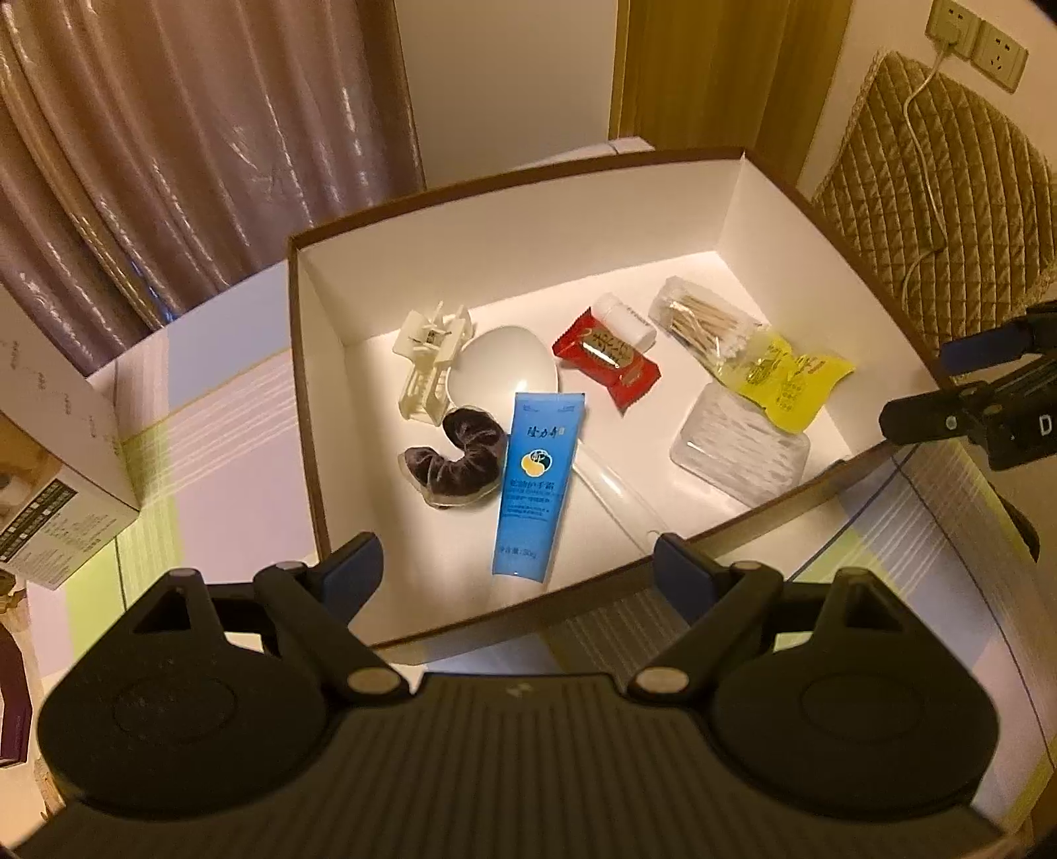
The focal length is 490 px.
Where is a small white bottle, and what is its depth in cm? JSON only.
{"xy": [624, 317], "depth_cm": 33.9}
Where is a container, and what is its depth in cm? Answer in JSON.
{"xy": [503, 218], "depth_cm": 31.3}
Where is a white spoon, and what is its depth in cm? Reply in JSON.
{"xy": [509, 369], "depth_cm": 32.2}
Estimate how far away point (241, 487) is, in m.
0.312
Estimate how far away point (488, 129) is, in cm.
79.3
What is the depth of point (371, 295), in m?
0.331
